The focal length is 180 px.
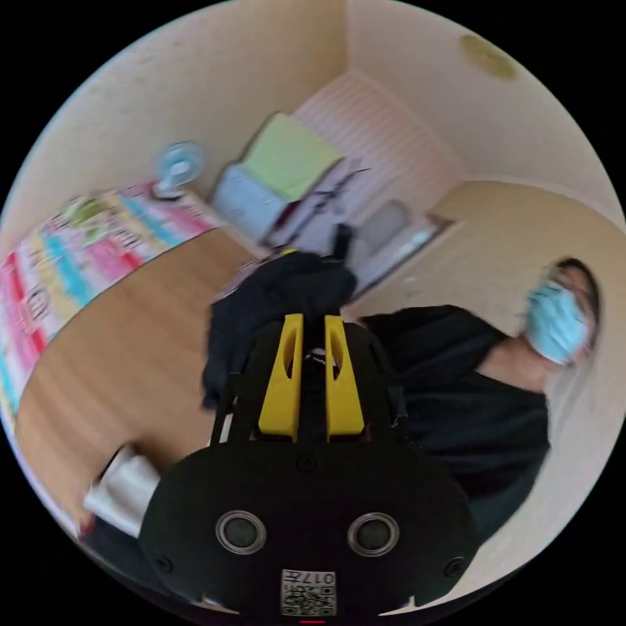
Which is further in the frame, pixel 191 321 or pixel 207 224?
pixel 207 224

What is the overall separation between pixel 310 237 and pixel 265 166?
1030mm

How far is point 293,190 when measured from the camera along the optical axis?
1716 mm

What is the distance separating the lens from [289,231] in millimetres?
2193

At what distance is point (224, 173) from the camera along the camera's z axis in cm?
145.0

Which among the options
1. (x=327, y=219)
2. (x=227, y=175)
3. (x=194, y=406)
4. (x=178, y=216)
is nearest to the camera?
(x=194, y=406)

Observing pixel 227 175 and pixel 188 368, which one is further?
pixel 227 175

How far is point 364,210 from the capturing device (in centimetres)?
197.1

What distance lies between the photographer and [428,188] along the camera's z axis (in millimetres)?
1661

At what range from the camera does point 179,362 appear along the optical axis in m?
0.634

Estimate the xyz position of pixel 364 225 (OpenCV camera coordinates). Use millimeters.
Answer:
(609, -1177, 2089)

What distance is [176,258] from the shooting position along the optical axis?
0.802 m

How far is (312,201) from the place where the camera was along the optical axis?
1935 millimetres

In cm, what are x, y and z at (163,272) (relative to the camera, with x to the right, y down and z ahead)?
(-76.2, -23.3, 71.5)

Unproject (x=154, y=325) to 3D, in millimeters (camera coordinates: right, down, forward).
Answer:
(-685, 23, 606)

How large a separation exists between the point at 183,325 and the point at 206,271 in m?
0.373

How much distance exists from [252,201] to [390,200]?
5.257ft

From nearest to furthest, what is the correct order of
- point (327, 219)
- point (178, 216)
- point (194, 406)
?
point (194, 406) → point (178, 216) → point (327, 219)

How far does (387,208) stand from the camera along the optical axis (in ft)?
6.290

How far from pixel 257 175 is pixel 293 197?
486 millimetres

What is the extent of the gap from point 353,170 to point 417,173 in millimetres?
787

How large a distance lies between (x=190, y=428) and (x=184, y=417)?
4.7cm
